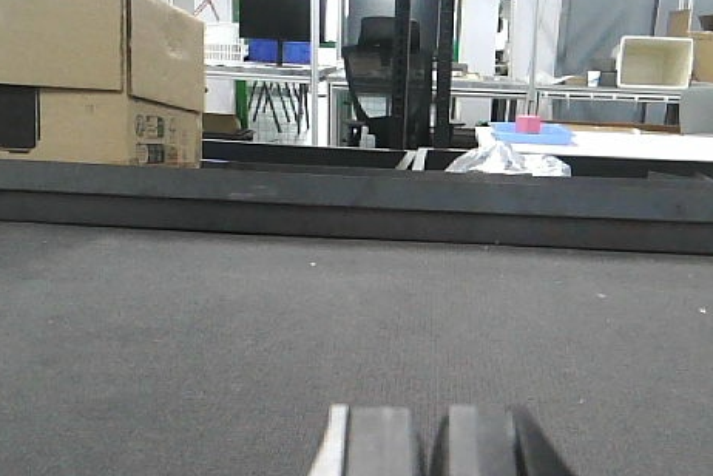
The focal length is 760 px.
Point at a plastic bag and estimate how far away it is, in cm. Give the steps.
Position in the image: (493, 159)
Endpoints: (459, 156), (559, 160)
Apparent size = √((559 − 459)² + (160 − 156)²) = 100 px
True size ≈ 20.8 cm
Distance = focal length × true size ÷ apparent size = 760 × 20.8 ÷ 100 = 158.1 cm
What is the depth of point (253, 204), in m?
0.91
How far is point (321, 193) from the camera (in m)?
0.89
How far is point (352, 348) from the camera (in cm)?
59.7
